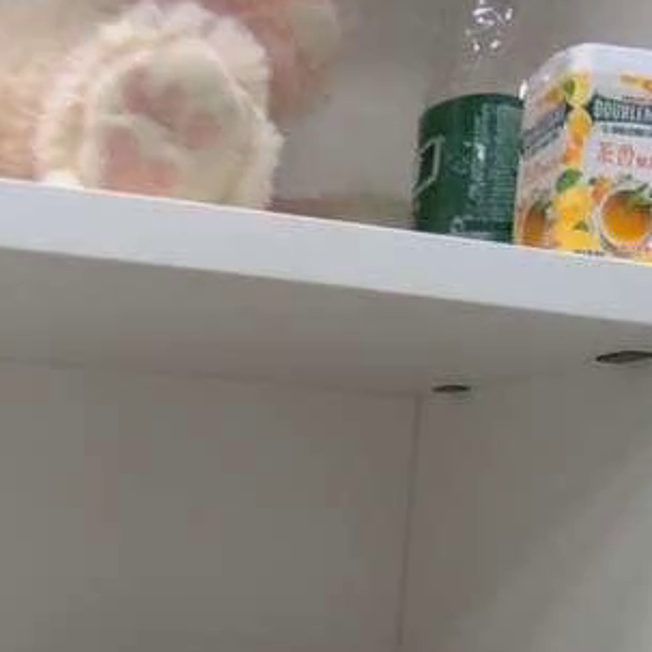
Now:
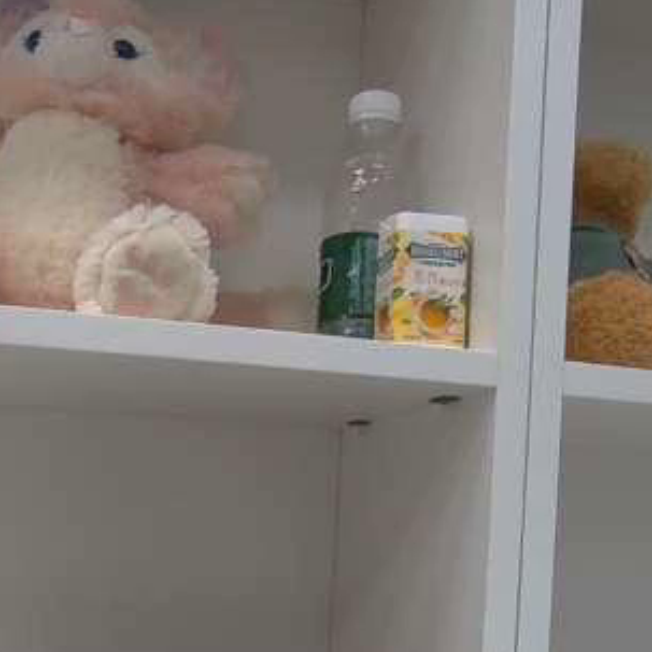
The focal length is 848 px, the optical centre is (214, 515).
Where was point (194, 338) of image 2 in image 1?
[245, 235]
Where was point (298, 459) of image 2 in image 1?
[359, 436]
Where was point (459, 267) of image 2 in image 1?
out of view
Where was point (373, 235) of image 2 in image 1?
[510, 100]
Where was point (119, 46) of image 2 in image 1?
out of view
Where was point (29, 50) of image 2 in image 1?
out of view
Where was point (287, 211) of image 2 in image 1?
[353, 92]
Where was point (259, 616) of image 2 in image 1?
[302, 648]
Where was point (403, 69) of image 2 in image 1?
out of view
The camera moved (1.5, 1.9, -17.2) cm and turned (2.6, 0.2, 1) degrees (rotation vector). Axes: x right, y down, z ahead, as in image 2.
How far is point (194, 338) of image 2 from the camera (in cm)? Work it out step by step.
In image 1: (245, 235)
Lens distortion: small
Without the rotation = (245, 235) rotated by (-2.6, -0.2, -1) degrees = (237, 277)
Disparity in y = 277 - 338 = -61 px
Pixels from centre = 277 - 515 = -238 px
Depth = (focal length × move down - pixels from centre × move ahead) / disparity = (848 × 1.9 - (-238) × (-17.2)) / (-61) = (1611.2 - 4093.6) / (-61) = -2482.4 / (-61) = 40.7 cm
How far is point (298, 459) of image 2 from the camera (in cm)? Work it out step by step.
In image 1: (359, 436)
Lens distortion: small
Without the rotation = (359, 436) rotated by (-2.6, -0.2, -1) degrees = (354, 472)
Disparity in x = 354 - 298 = 56 px
Pixels from centre = 354 - 214 = 140 px
Depth = (focal length × move right - pixels from centre × move ahead) / disparity = (848 × 1.5 - 140 × (-17.2)) / 56 = (1272 - (-2408)) / 56 = 3680 / 56 = 65.7 cm
